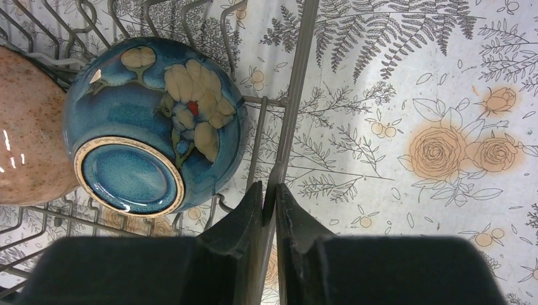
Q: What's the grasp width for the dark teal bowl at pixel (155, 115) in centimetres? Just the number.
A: 10.4
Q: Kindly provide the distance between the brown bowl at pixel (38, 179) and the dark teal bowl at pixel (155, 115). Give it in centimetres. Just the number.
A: 12.2
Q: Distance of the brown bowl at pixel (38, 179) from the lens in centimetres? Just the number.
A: 19.2
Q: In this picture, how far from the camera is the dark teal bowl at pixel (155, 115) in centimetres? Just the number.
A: 14.2
